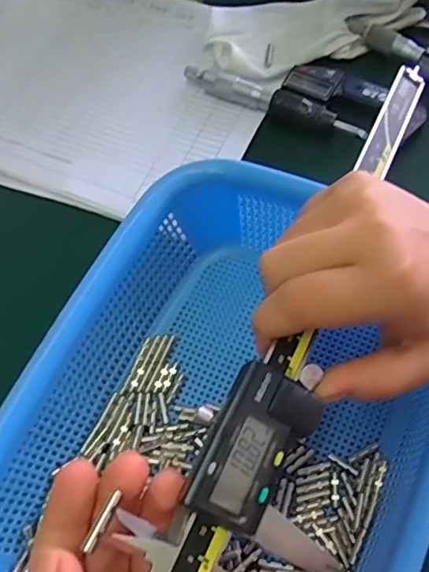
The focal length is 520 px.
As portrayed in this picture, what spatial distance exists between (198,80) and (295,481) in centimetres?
31.0

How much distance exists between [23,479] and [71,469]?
0.12 meters

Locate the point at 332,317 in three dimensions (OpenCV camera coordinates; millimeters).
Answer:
(44, 12, 187)

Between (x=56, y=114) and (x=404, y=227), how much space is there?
0.34 meters

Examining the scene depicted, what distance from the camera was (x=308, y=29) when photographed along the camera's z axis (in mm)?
431

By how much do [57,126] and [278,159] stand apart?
0.18 metres

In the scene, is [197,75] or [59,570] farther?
[197,75]

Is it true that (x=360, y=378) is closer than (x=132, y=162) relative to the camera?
Yes

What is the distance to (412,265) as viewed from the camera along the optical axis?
18.6 cm

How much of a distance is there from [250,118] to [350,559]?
1.047ft

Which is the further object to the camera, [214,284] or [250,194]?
[214,284]

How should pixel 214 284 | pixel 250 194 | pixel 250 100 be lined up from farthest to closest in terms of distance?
pixel 250 100 > pixel 214 284 > pixel 250 194

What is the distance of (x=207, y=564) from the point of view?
0.17m

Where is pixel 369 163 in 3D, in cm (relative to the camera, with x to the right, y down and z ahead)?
(7.9, -6.1, 26.0)

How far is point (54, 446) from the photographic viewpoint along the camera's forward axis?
0.30 m

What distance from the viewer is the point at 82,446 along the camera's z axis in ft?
1.05

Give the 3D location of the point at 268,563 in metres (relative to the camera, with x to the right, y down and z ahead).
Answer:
(0.030, 0.154, 0.272)

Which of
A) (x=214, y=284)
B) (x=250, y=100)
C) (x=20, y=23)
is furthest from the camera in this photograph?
(x=20, y=23)

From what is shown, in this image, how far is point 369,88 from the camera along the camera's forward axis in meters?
0.40

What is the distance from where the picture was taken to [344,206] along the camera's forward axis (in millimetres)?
204

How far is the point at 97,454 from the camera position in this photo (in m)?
0.31

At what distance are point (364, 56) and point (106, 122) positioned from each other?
0.21 meters

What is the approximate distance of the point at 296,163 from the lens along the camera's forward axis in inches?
17.20
